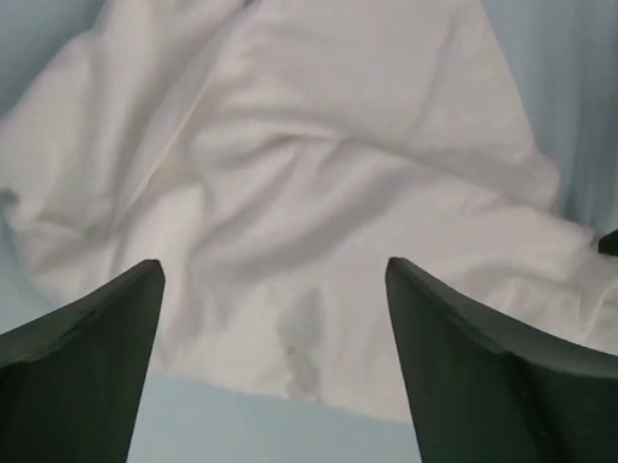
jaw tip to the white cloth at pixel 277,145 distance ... 15.8cm
